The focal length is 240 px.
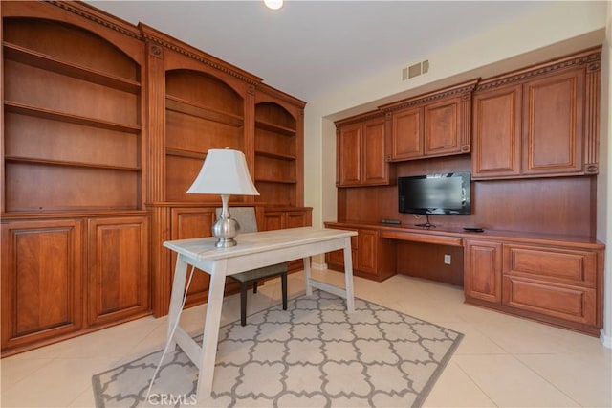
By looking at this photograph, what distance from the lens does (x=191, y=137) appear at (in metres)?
2.90

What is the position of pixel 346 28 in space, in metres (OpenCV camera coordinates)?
(0.38, -1.63, 2.27)

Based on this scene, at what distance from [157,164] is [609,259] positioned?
3781 mm

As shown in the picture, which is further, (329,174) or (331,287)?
(329,174)

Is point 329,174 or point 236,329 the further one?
point 329,174

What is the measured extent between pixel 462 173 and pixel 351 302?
6.45 ft

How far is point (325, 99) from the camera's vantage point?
3.70 m

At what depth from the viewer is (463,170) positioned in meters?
2.99

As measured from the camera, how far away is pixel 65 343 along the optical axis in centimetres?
186

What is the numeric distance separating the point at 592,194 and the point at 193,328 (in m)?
3.83

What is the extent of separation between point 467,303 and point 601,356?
934 mm

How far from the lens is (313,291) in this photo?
291 centimetres

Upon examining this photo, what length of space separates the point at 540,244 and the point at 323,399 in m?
2.23

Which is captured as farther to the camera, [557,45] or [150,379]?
[557,45]

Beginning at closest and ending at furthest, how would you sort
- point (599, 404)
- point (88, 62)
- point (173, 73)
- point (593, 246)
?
point (599, 404), point (593, 246), point (88, 62), point (173, 73)

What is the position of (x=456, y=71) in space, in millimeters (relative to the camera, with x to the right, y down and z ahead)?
(1537, -1351, 2494)

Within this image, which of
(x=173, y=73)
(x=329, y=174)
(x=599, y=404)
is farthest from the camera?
(x=329, y=174)

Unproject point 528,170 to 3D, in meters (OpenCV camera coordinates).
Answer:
(2.20, -0.34, 2.42)

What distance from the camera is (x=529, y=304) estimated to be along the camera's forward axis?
2178 mm

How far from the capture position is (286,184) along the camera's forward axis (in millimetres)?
4055

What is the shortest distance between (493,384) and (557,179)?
2.17 metres

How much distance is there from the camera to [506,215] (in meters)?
2.73

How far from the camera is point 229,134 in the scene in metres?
3.22
